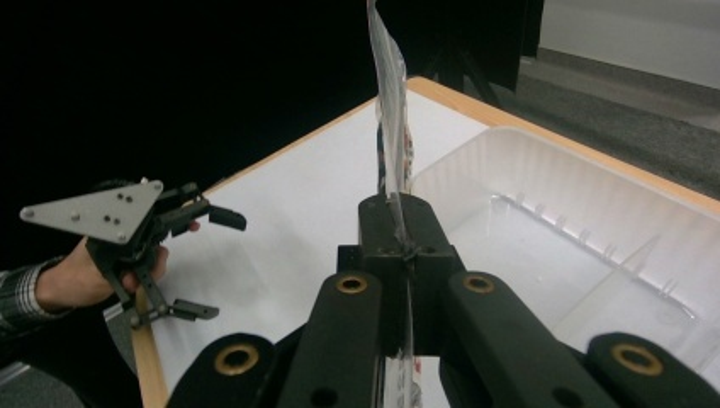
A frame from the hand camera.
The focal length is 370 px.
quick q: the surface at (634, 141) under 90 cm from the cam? No.
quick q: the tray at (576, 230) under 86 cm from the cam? Yes.
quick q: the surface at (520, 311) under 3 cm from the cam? No.
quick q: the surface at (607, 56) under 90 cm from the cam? No.
